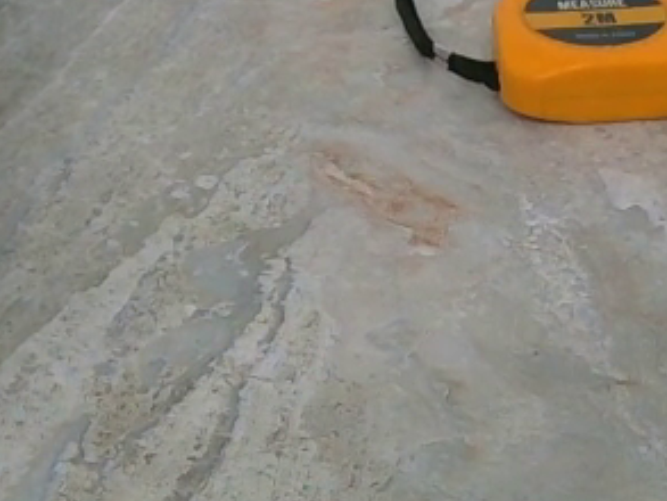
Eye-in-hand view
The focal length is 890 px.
Which of these is closer to the viewer: point 665,340 or point 424,94? Tell me briefly.

Should be point 665,340.

At what distance from the camera does point 140,146 appear? Tell me briefly.

About 10.3 in from the camera.

Give the depth of point 76,281 relative to the camera. Tell me briefly.

It's about 8.7 in away.

